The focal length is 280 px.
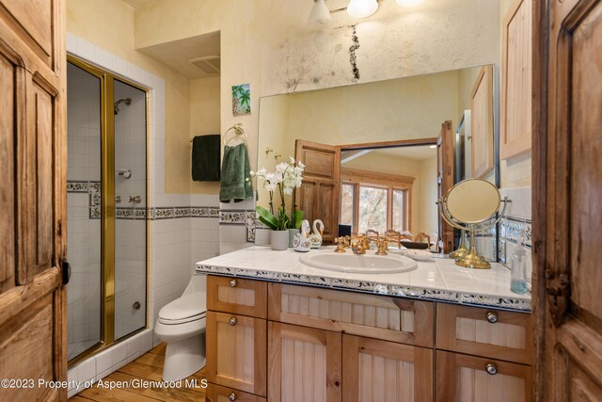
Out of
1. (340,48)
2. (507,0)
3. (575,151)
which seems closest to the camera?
(575,151)

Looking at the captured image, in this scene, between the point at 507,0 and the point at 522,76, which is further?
the point at 507,0

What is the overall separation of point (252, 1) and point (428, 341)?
2184 millimetres

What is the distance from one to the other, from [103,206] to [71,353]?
936mm

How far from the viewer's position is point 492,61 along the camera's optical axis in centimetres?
141

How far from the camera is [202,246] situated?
98.7 inches

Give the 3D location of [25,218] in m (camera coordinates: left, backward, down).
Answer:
(0.65, -0.66, 0.04)

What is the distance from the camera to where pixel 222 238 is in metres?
1.99

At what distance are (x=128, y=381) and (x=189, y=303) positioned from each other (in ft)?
1.85

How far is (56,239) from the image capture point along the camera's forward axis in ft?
2.67

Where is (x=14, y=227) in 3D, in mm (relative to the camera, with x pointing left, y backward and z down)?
(638, -626, 59)

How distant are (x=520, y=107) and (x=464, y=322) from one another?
0.86 m

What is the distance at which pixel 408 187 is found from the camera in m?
1.55

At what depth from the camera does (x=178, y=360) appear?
69.6 inches

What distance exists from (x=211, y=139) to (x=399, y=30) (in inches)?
62.6

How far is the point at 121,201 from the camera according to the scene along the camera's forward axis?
208cm

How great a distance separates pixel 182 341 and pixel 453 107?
2.11m

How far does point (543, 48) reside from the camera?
58 centimetres

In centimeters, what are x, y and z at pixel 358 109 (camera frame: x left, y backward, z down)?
(-34, -165, -54)

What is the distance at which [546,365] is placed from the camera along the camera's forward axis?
0.57 m

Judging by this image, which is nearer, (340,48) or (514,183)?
(514,183)

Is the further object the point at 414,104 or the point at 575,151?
the point at 414,104

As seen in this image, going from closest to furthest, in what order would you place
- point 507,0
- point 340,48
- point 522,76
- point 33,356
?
point 33,356 → point 522,76 → point 507,0 → point 340,48
